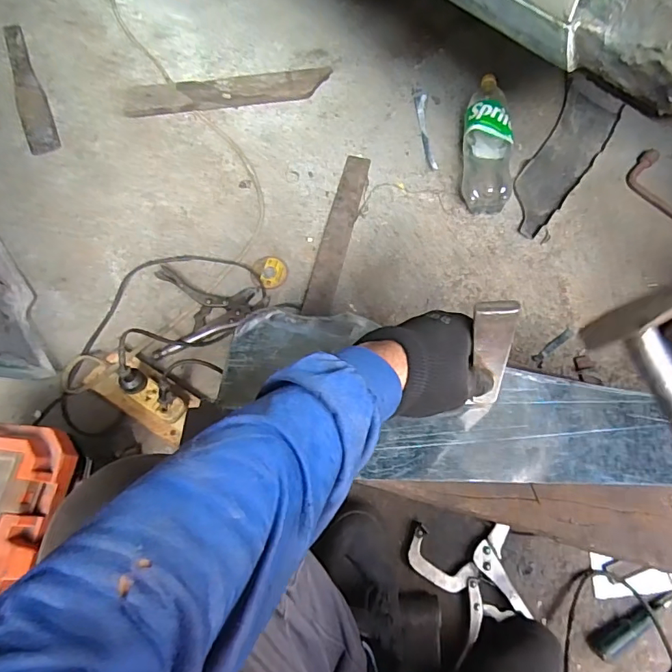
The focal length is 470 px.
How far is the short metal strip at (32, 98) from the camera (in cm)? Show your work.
Edges: (8, 25), (47, 153)
Real size ≈ 29.2 cm
Size in the image = sqrt((47 - 8)^2 + (153 - 25)^2) = 134 px
Depth = focal length * real size / size in the image = 470 * 29.2 / 134 = 102.4 cm
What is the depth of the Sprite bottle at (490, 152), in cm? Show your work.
Edges: (488, 73), (486, 214)
Real size ≈ 28.7 cm
Size in the image = sqrt((488 - 486)^2 + (214 - 73)^2) = 141 px
Depth = focal length * real size / size in the image = 470 * 28.7 / 141 = 95.7 cm
